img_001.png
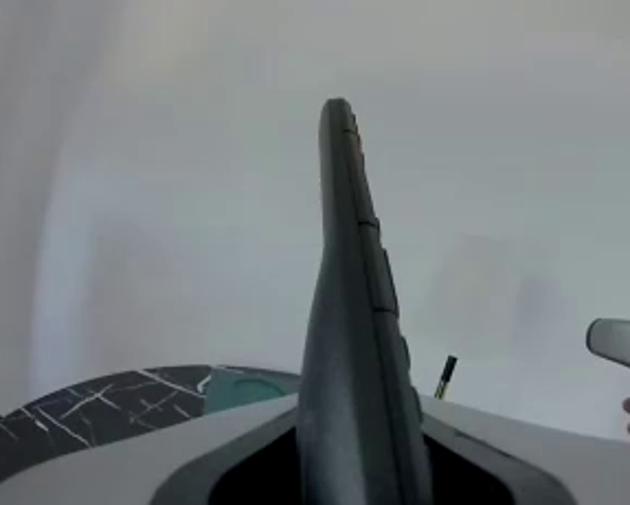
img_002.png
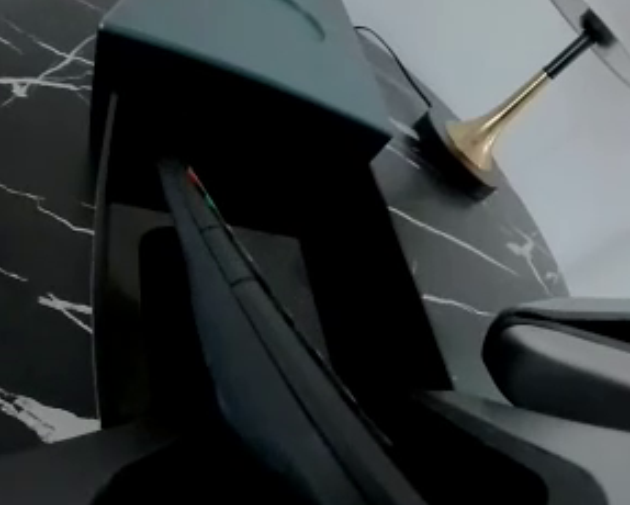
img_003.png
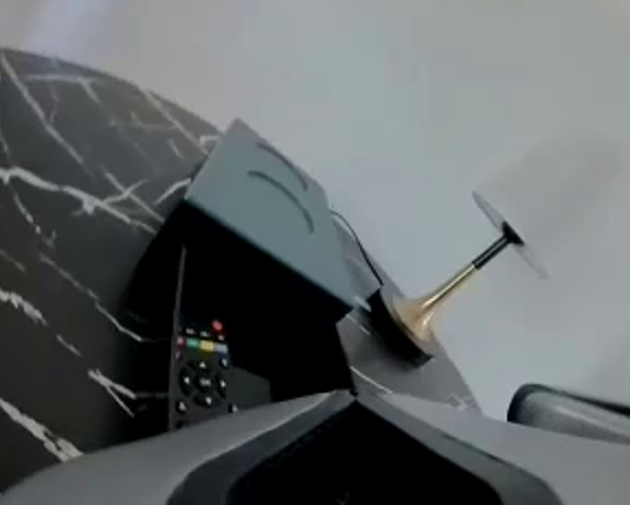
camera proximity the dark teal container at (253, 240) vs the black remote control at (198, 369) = black remote control
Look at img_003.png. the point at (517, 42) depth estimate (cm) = 46.9
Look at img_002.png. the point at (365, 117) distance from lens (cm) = 16.4
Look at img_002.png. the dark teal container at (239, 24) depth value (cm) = 15.4
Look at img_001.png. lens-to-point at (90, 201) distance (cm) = 80.3
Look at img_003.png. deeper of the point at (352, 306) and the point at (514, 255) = point at (514, 255)
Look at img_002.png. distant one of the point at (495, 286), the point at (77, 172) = point at (495, 286)
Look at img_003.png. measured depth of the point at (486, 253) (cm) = 41.9
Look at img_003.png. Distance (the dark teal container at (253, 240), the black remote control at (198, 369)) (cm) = 9.0
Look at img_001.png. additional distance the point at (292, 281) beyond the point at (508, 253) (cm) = 29.5
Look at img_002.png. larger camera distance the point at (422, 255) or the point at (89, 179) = point at (422, 255)
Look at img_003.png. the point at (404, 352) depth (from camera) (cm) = 43.7
